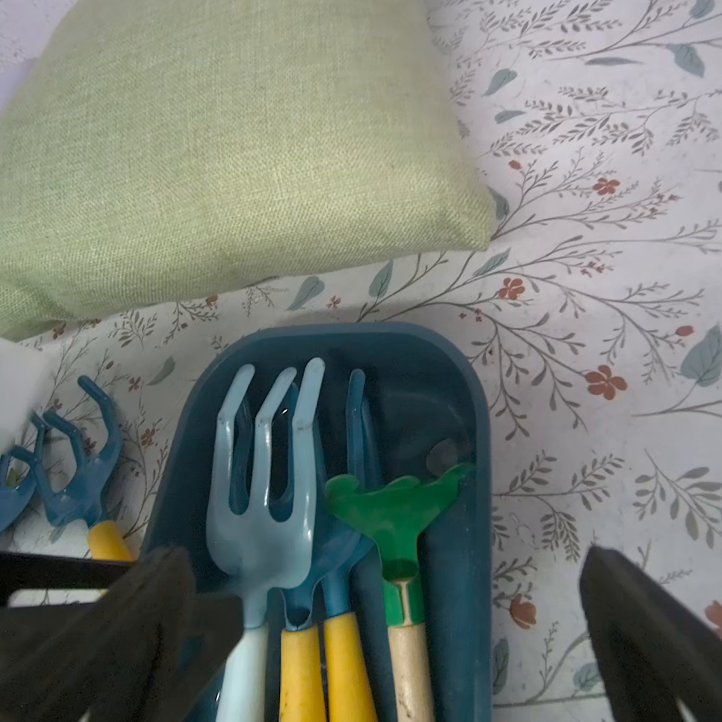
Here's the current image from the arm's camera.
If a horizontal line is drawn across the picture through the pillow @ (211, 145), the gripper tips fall below it.
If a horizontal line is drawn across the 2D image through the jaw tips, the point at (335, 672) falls below it.
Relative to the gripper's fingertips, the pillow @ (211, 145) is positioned 0.10 m to the left, 0.07 m up and 0.19 m forward.
